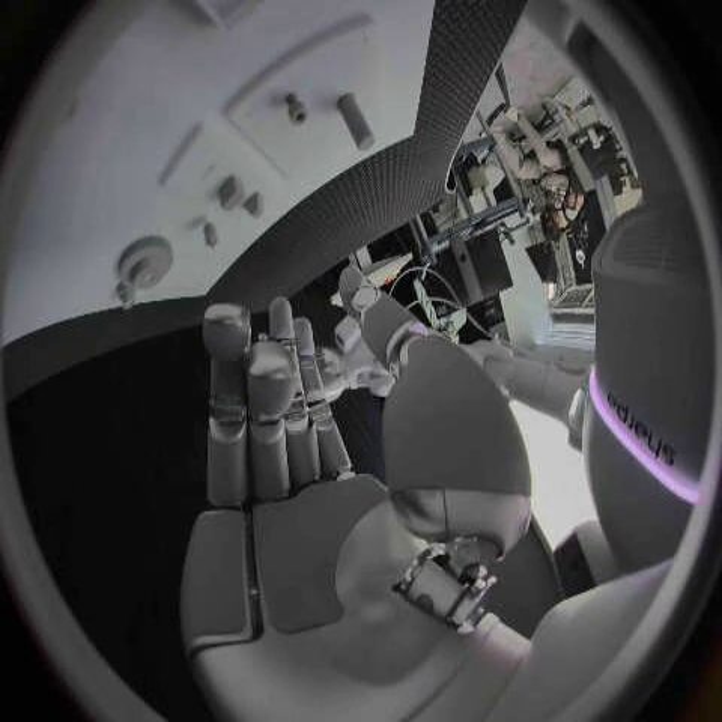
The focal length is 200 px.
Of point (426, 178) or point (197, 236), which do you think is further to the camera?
point (426, 178)

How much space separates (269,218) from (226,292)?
19.6cm

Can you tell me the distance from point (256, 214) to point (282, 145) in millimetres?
64

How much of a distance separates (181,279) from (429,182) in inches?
18.85

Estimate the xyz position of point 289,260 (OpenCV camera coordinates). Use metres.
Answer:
(-0.149, -0.177, 0.415)

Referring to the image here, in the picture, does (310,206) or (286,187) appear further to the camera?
(310,206)

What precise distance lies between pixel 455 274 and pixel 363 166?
1037 millimetres

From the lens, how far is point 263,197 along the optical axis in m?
0.188

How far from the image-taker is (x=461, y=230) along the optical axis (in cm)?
92.9

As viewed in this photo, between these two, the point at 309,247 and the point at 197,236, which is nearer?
the point at 197,236

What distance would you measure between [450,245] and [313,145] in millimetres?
1082

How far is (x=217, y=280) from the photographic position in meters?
0.286

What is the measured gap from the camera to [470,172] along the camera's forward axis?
34.63 inches

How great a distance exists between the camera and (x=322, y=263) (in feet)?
1.869

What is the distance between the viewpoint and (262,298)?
0.539 metres

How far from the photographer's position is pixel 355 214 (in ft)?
1.202

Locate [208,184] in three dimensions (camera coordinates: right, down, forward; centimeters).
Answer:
(-13.0, -12.4, 12.2)

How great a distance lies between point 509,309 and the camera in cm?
253.4

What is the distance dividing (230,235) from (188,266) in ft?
0.221

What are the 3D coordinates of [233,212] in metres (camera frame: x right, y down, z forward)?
(-0.137, -0.132, 0.178)

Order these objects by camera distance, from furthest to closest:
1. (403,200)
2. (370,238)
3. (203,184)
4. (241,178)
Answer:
(370,238)
(403,200)
(241,178)
(203,184)

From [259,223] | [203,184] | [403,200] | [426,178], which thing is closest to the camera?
[203,184]

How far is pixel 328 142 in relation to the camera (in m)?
0.158
